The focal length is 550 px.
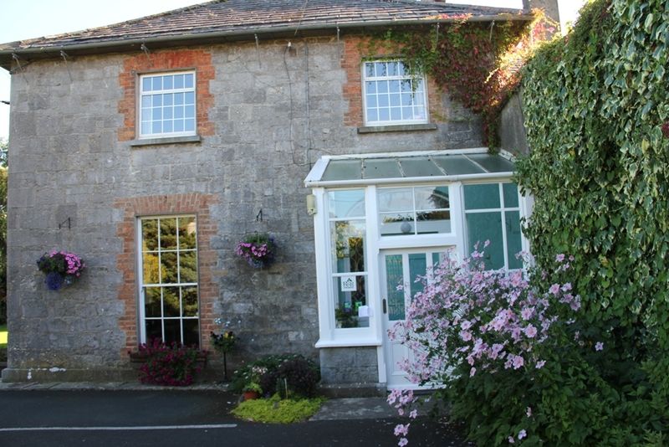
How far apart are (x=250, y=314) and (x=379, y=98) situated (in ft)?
14.1

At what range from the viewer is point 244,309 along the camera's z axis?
916 centimetres

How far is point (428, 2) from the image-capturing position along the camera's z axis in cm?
1052

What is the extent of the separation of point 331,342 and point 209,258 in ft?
9.14

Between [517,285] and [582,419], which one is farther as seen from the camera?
[517,285]

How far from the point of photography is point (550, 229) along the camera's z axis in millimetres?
6465

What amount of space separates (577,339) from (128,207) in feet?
24.6

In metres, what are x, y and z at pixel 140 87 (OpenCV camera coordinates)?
(-3.48, -2.44, 9.84)

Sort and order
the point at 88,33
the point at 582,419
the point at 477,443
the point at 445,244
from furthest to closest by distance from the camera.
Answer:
the point at 88,33, the point at 445,244, the point at 477,443, the point at 582,419

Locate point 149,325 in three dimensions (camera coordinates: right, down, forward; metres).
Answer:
(-3.22, 1.77, 9.52)

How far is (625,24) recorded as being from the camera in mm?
4707

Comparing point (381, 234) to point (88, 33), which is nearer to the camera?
point (381, 234)

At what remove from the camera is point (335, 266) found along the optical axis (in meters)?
8.14

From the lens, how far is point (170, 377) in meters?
8.89

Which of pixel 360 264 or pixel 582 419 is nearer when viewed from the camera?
pixel 582 419

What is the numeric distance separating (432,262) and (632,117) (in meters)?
3.94

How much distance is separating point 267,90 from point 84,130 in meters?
3.37

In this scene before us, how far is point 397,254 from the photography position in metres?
8.18

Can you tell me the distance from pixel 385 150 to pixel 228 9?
4.52 metres

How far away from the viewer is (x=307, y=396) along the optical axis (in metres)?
7.54

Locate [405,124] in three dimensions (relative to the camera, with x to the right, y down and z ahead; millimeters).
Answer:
(1219, -1689, 9328)

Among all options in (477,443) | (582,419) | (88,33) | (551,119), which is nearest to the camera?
(582,419)

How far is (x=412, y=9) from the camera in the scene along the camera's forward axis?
9883 millimetres
